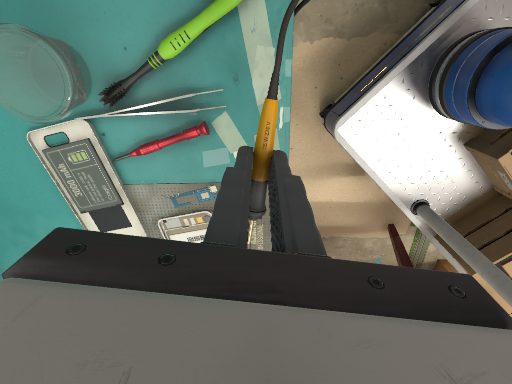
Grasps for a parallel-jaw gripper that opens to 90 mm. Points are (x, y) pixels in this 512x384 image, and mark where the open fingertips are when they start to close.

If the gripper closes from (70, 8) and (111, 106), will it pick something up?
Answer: No

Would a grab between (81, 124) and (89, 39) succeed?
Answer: Yes

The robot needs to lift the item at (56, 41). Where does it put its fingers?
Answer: [[47, 16], [95, 111]]

